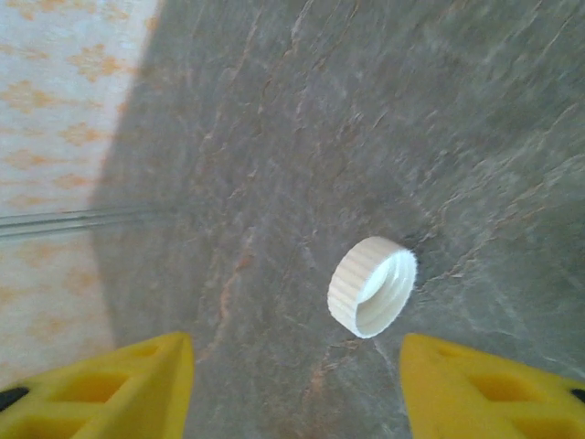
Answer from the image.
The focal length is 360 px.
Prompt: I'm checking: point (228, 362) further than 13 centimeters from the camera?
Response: Yes

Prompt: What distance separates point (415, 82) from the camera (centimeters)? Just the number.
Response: 15.1

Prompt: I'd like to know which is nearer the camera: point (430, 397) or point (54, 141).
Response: point (430, 397)

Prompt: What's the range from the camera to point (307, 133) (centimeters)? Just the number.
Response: 20.4

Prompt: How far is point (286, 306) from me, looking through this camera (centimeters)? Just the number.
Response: 23.8

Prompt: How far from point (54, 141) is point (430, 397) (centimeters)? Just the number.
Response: 57.2

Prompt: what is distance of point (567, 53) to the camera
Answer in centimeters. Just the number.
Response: 11.2

